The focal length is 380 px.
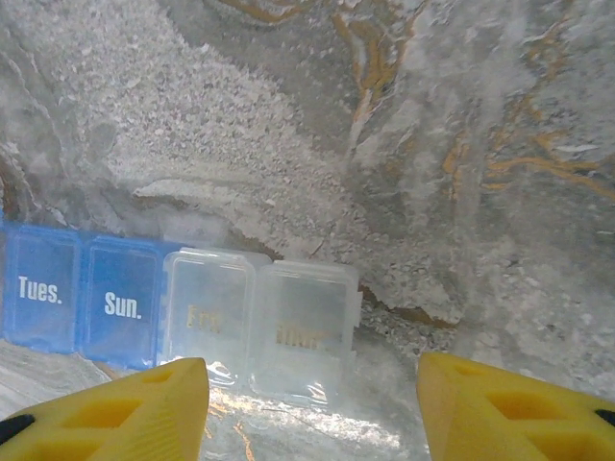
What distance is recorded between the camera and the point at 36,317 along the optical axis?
0.397 feet

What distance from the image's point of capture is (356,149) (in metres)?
0.121

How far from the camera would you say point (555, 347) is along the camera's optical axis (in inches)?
4.46

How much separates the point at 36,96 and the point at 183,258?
0.309 ft

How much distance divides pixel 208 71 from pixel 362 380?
0.387ft

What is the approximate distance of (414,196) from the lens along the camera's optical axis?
0.119m

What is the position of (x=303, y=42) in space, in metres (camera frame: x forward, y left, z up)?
(0.123, 0.002, 0.062)

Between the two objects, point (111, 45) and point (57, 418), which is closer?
point (57, 418)

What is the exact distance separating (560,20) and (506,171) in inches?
1.79

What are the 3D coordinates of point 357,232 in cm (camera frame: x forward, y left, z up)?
(12.3, -1.6, -0.1)

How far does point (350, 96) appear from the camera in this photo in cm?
12.1

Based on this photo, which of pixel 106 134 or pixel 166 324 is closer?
pixel 166 324

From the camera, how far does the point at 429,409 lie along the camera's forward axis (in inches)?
3.42

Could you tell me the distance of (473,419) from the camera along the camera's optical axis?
0.211 ft

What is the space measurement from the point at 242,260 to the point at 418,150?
65 mm

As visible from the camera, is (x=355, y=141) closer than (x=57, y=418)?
No

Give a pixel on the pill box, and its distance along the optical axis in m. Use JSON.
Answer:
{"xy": [183, 307], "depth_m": 0.113}

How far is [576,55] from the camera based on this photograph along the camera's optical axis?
0.108 m
